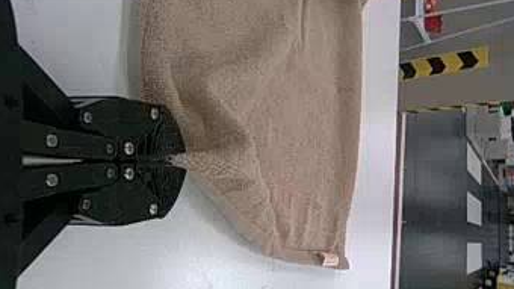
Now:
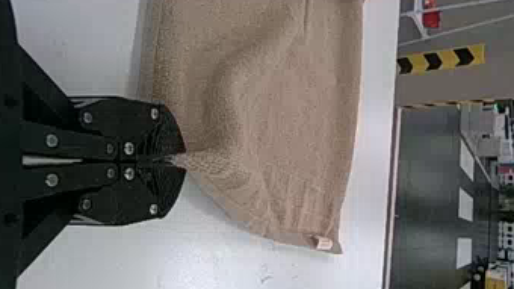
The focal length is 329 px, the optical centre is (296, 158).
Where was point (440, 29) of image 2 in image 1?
[443, 33]
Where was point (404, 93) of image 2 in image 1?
[407, 98]
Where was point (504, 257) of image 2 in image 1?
out of view
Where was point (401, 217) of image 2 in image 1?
[408, 223]
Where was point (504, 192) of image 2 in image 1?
[513, 195]
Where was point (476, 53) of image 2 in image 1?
[480, 56]
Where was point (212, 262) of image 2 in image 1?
[206, 288]
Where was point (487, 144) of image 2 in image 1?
[494, 147]
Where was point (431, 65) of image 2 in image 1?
[434, 70]
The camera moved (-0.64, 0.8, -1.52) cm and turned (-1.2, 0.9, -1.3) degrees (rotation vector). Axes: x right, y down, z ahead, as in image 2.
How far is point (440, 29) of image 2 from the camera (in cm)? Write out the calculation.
In image 1: (443, 33)
Lens distortion: small
Without the rotation = (443, 33) rotated by (1.2, -0.9, 1.3) degrees = (441, 29)
Shift in x = 441 - 440 = 1 px, too small to triangulate
Depth ≈ 210.5 cm
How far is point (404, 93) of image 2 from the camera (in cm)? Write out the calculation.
In image 1: (407, 98)
Lens distortion: small
Without the rotation = (407, 98) rotated by (1.2, -0.9, 1.3) degrees = (403, 94)
Shift in x = 403 - 404 = -1 px, too small to triangulate
Depth ≈ 270.8 cm
